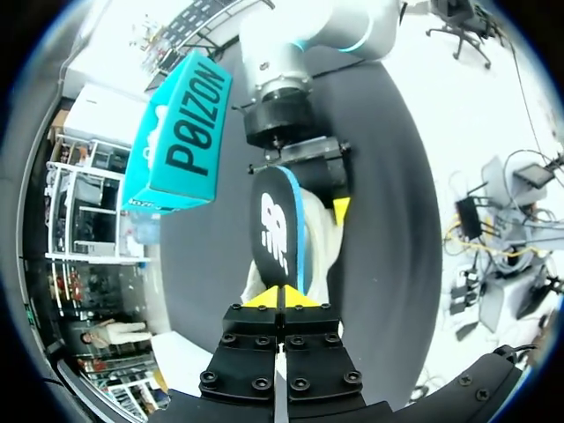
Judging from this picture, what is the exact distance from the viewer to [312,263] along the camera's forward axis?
179 mm

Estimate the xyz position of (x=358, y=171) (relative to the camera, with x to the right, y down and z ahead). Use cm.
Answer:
(10.8, -6.4, 24.6)

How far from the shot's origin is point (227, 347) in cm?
6.1

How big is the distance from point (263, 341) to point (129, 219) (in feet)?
8.820

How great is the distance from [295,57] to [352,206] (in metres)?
0.227

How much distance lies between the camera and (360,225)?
238 millimetres

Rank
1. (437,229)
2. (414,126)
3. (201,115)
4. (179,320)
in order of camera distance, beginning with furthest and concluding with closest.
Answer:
(179,320) > (201,115) > (414,126) > (437,229)

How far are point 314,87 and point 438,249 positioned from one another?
0.348 m

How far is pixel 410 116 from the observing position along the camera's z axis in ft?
0.683

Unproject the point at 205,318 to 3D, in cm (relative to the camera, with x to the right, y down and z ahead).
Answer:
(-18.6, 24.8, 37.5)

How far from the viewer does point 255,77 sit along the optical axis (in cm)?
19.9

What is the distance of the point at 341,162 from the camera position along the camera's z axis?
0.704 feet

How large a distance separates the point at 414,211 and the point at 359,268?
10.8 cm

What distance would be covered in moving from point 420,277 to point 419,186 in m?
0.122

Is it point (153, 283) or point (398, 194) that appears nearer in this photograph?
point (398, 194)

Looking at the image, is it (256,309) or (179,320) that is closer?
(256,309)

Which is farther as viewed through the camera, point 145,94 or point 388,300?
point 145,94

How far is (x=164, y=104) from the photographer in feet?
1.599

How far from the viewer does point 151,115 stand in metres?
0.456

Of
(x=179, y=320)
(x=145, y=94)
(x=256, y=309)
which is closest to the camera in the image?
(x=256, y=309)

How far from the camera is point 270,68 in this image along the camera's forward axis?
18.6 centimetres

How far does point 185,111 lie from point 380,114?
373 mm

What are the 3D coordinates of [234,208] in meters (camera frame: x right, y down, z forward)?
(-0.093, -0.015, 0.354)
